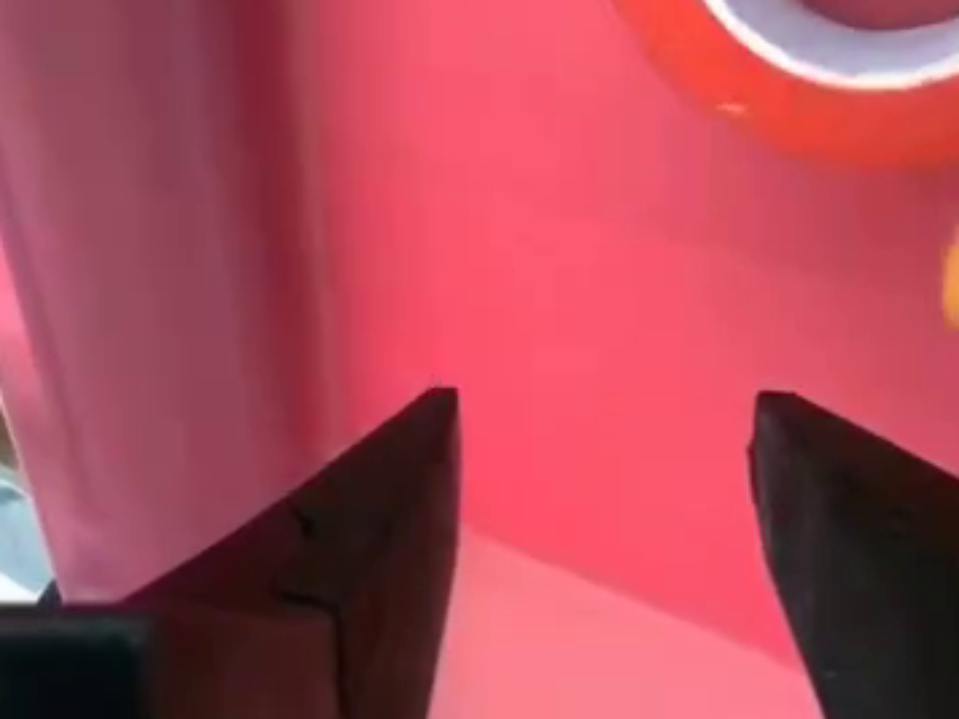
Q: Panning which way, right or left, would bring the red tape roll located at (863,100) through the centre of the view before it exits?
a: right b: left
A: a
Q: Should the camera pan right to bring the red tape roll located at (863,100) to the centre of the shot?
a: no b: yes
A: b
